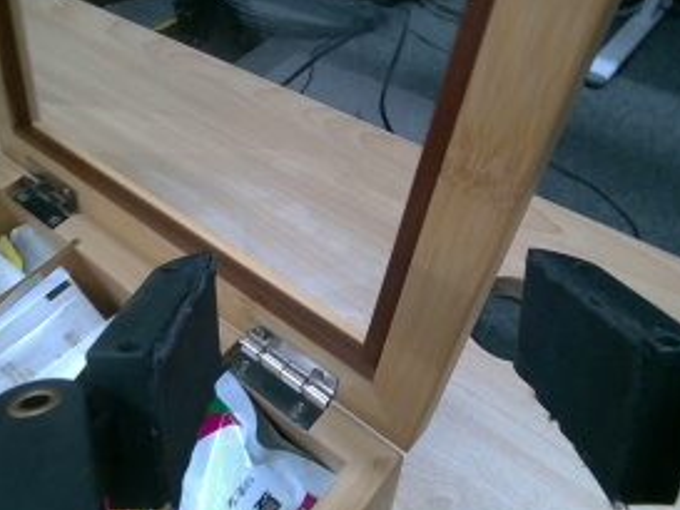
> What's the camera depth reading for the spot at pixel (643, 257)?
About 297 millimetres.
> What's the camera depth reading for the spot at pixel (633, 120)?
About 1377 millimetres.
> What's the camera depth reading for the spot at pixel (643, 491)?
About 74 millimetres.
